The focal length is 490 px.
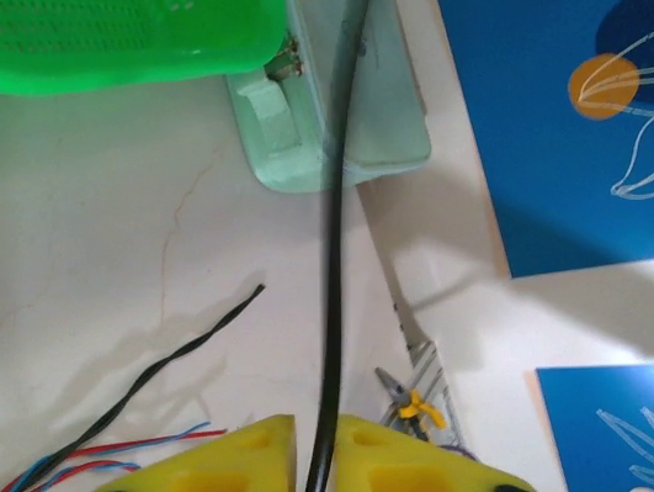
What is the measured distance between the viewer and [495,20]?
0.529m

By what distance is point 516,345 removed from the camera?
0.628m

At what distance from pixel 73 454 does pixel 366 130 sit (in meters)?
0.331

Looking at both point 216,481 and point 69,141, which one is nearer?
point 216,481

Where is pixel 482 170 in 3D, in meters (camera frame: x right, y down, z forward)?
(0.183, -0.089, 0.582)

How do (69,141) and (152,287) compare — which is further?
(152,287)

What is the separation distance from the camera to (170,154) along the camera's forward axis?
14.11 inches

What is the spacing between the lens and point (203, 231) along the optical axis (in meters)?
0.372

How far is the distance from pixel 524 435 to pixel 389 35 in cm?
54.2

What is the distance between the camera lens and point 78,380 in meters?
0.272

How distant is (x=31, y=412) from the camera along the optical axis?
0.813 feet

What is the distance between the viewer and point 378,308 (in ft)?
1.891

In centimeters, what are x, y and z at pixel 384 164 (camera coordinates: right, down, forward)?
(5.3, -7.4, 44.9)

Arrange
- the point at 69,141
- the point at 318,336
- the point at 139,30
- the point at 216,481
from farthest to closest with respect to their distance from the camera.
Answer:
1. the point at 318,336
2. the point at 139,30
3. the point at 69,141
4. the point at 216,481

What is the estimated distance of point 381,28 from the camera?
19.76 inches

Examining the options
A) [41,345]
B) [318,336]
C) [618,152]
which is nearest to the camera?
[41,345]

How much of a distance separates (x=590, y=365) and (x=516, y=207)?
21.2cm

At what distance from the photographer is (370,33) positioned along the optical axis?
0.479 m

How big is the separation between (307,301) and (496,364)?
12.74 inches

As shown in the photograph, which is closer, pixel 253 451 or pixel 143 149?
pixel 253 451

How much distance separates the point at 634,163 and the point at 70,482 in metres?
0.564

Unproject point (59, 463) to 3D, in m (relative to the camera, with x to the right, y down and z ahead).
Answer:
(-0.147, 0.119, 0.254)

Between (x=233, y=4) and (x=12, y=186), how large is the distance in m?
0.192
